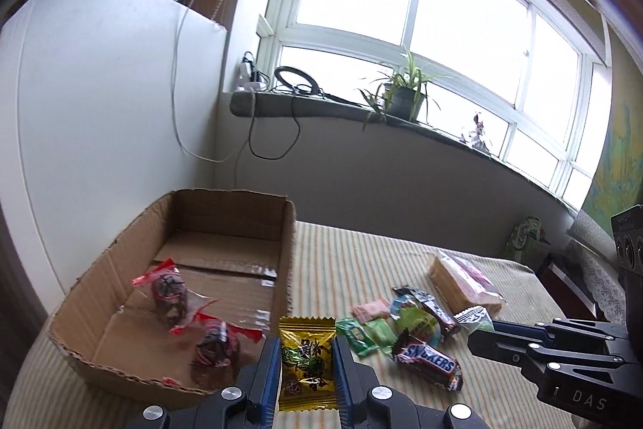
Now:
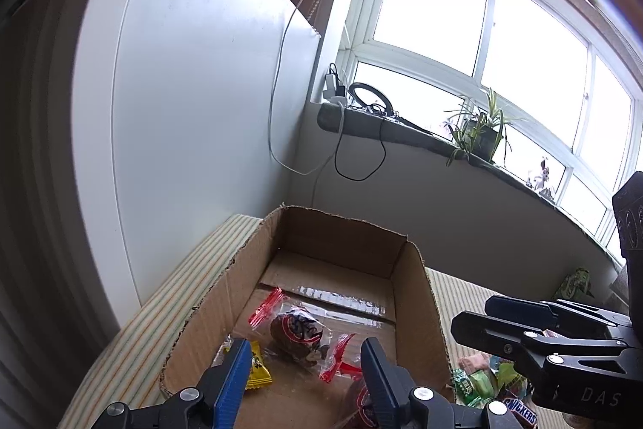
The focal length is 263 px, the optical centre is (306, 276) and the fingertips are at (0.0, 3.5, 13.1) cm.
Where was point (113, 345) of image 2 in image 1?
[44, 326]
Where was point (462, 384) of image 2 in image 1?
[350, 332]
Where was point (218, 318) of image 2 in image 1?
[105, 287]
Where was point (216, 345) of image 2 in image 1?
[107, 310]
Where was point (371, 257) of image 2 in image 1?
[258, 223]
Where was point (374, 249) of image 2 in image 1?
[258, 214]
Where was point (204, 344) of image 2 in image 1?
[92, 307]
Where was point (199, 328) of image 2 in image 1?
[84, 294]
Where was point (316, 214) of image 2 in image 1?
[200, 193]
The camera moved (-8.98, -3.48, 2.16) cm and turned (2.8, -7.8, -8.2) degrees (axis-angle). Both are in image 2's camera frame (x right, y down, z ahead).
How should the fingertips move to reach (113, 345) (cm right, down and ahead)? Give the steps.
Same point in image 1: (44, 326)
Lens distortion: too large to triangulate
Depth by eye ~ 17.8 cm
Right of the camera ~ -16.9 cm
Down from the camera ~ 6.0 cm
Offset = (right, down, depth) - fingertips = (-16.9, 6.0, 17.8) - (0.0, 3.5, 13.1) = (-16.9, 2.5, 4.7) cm
Would closing now pinch that exact spot? no
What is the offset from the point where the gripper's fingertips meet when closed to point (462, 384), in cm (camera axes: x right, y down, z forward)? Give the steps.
Same point in image 1: (350, 332)
Lens distortion: too large to triangulate
Depth by eye ~ 21.3 cm
Right of the camera ~ 15.6 cm
Down from the camera ~ 10.8 cm
Offset = (right, down, depth) - fingertips = (15.6, 10.8, 21.3) - (0.0, 3.5, 13.1) = (15.6, 7.3, 8.2) cm
Would closing now pinch that exact spot? no
